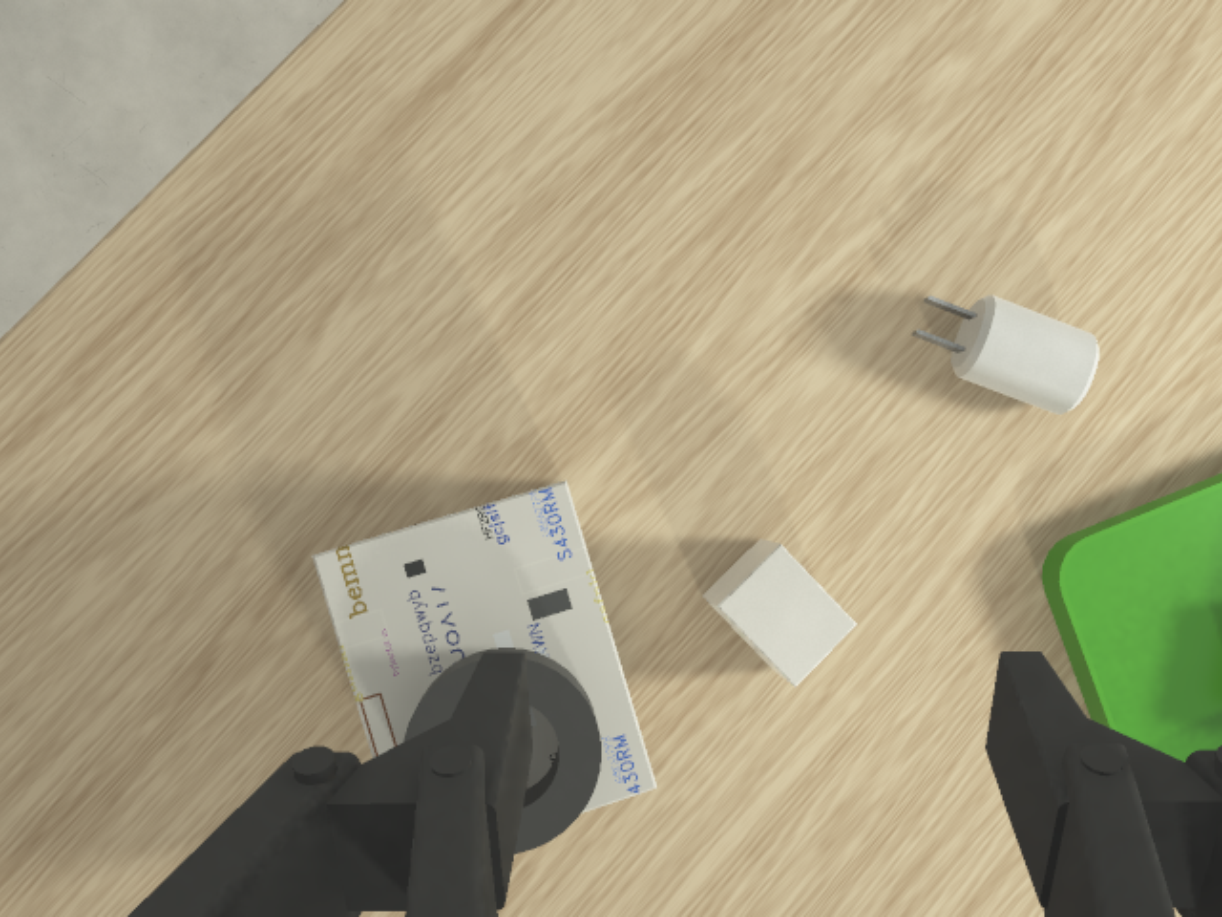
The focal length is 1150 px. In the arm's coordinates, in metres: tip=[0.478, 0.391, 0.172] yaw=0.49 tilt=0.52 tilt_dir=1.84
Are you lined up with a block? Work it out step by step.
Block: pixel (779, 610)
Going straight down, the gripper lands at: (622, 567)
Error right in the picture ≈ 0.048 m
Error up in the picture ≈ -0.011 m
Picture right, in the arm's axes = (cos(yaw), sin(yaw)) = (cos(0.49), sin(0.49)) = (0.882, 0.471)
Picture up, in the arm's axes = (-sin(yaw), cos(yaw)) = (-0.471, 0.882)
Move = error right × picture right + error up × picture up = 0.048 × (0.882, 0.471) + (-0.011) × (-0.471, 0.882) = (0.048, 0.013) m
New position = tip + move = (0.478, 0.391) + (0.048, 0.013) = (0.526, 0.404) m
Distance to move = √(0.048² + 0.013²) = 0.050 m
Lined up (within 0.02 m)? 0.050 ≥ 0.02, so no
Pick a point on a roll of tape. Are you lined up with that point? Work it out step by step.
Roll of tape: pixel (569, 723)
Going straight down, the gripper lands at: (622, 567)
Error right in the picture ≈ -0.021 m
Error up in the picture ≈ -0.039 m
Picture right, in the arm's axes = (cos(yaw), sin(yaw)) = (cos(0.49), sin(0.49)) = (0.882, 0.471)
Picture up, in the arm's axes = (-sin(yaw), cos(yaw)) = (-0.471, 0.882)
Move = error right × picture right + error up × picture up = -0.021 × (0.882, 0.471) + (-0.039) × (-0.471, 0.882) = (0.000, -0.044) m
New position = tip + move = (0.478, 0.391) + (0.000, -0.044) = (0.478, 0.347) m
Distance to move = √(0.000² + (-0.044)²) = 0.044 m
Lined up (within 0.02 m)? 0.044 ≥ 0.02, so no
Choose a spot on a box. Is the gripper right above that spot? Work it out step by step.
Box: pixel (476, 606)
Going straight down, the gripper lands at: (622, 567)
Error right in the picture ≈ -0.048 m
Error up in the picture ≈ -0.007 m
Picture right, in the arm's axes = (cos(yaw), sin(yaw)) = (cos(0.49), sin(0.49)) = (0.882, 0.471)
Picture up, in the arm's axes = (-sin(yaw), cos(yaw)) = (-0.471, 0.882)
Move = error right × picture right + error up × picture up = -0.048 × (0.882, 0.471) + (-0.007) × (-0.471, 0.882) = (-0.039, -0.029) m
New position = tip + move = (0.478, 0.391) + (-0.039, -0.029) = (0.439, 0.362) m
Distance to move = √((-0.039)² + (-0.029)²) = 0.049 m
Lined up (within 0.02 m)? 0.049 ≥ 0.02, so no
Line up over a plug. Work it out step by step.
Plug: pixel (1020, 352)
Going straight down, the gripper lands at: (622, 567)
Error right in the picture ≈ 0.134 m
Error up in the picture ≈ 0.076 m
Picture right, in the arm's axes = (cos(yaw), sin(yaw)) = (cos(0.49), sin(0.49)) = (0.882, 0.471)
Picture up, in the arm's axes = (-sin(yaw), cos(yaw)) = (-0.471, 0.882)
Move = error right × picture right + error up × picture up = 0.134 × (0.882, 0.471) + 0.076 × (-0.471, 0.882) = (0.082, 0.130) m
New position = tip + move = (0.478, 0.391) + (0.082, 0.130) = (0.560, 0.521) m
Distance to move = √(0.082² + 0.130²) = 0.154 m
Lined up already (within 0.02 m)? 0.154 ≥ 0.02, so no
